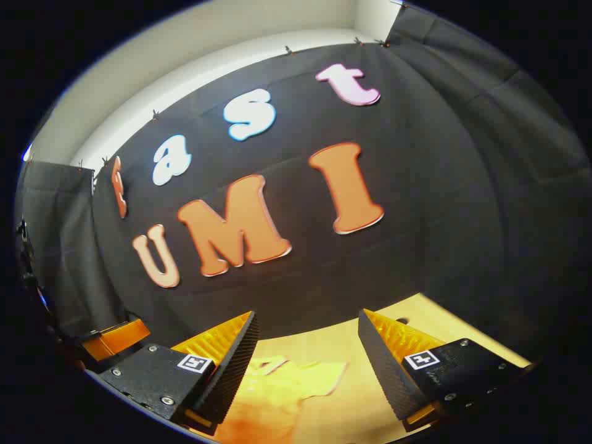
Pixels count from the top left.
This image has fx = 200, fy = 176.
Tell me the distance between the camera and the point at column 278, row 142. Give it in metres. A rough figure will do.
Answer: approx. 0.59 m
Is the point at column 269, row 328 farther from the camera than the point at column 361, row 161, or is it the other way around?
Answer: the point at column 269, row 328
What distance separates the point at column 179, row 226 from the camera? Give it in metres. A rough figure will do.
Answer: approx. 0.66 m
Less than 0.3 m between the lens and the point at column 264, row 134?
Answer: no
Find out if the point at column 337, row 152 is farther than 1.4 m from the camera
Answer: no
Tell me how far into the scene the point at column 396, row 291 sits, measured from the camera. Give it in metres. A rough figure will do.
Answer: approx. 0.61 m
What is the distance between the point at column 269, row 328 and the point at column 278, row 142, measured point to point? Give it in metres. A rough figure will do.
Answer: approx. 0.78 m
